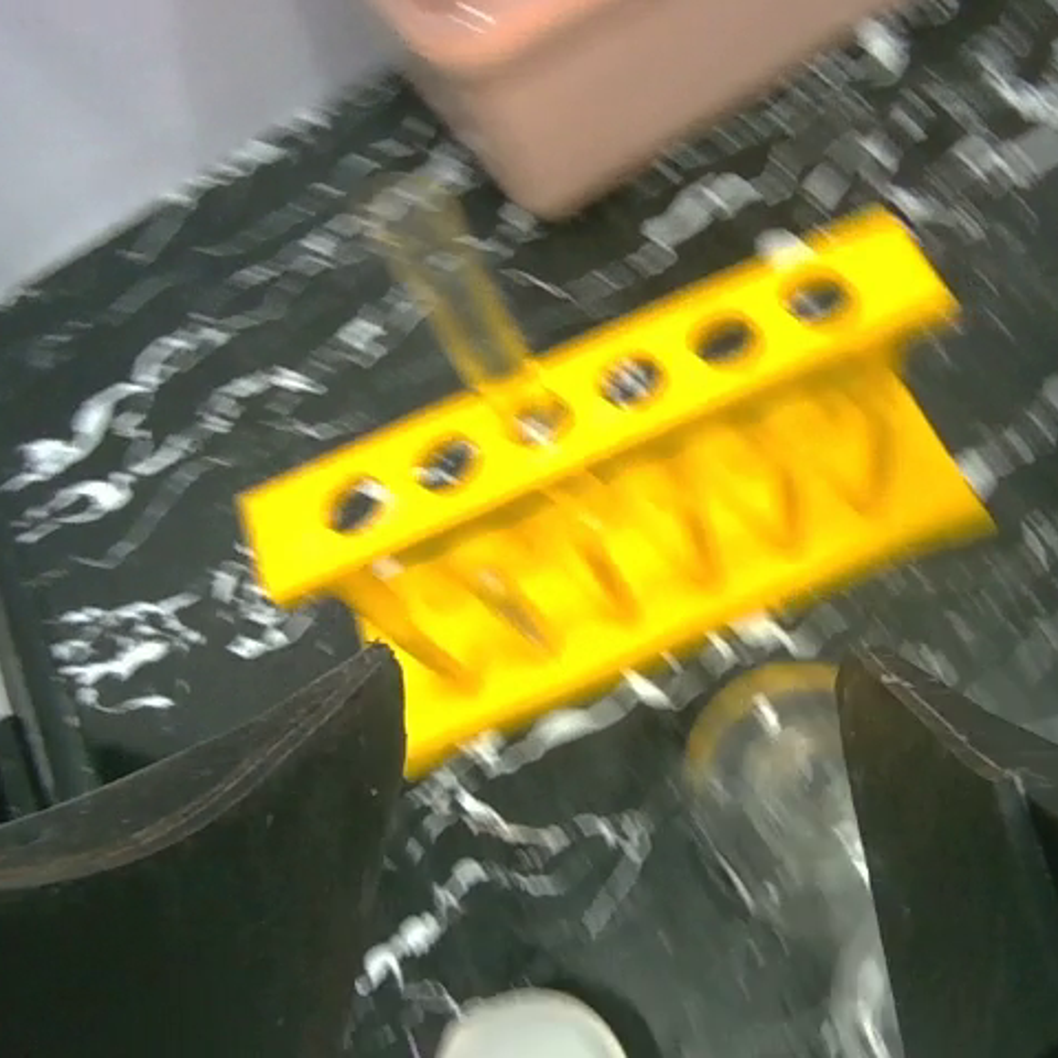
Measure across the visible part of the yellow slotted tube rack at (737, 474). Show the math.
Actual size ≈ 11.6 cm
Edge pixels: (567, 344), (693, 642)
Apparent size = √((693 − 567)² + (642 − 344)²) = 324 px
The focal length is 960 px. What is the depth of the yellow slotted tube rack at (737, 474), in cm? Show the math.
Depth = focal length × actual size / apparent size = 960 × 11.6 / 324 = 34.4 cm
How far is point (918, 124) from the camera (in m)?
0.436
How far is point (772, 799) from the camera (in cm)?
32.7
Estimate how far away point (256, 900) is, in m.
0.082
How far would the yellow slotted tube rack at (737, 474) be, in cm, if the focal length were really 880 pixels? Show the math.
Depth = focal length × actual size / apparent size = 880 × 11.6 / 324 = 31.5 cm
